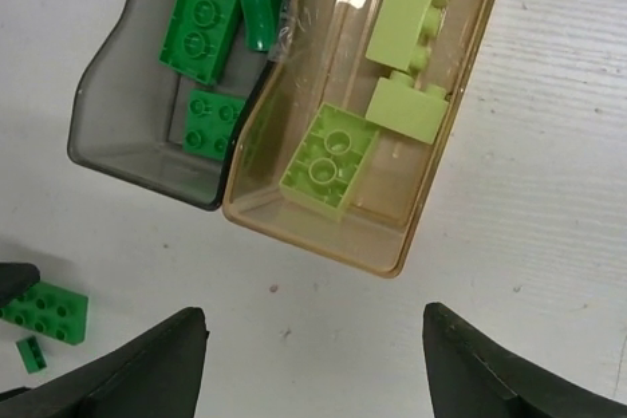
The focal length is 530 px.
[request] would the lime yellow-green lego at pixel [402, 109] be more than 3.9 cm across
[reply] No
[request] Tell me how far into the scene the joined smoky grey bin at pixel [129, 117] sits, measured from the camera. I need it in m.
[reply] Approx. 0.268 m
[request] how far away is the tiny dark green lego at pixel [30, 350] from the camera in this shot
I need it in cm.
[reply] Approx. 34.8 cm
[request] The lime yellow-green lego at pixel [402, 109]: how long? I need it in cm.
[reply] Approx. 3.1 cm
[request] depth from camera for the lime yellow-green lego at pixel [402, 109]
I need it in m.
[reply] Approx. 0.226 m
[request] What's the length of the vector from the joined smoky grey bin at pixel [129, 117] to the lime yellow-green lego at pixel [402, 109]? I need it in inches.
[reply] Approx. 5.5 in
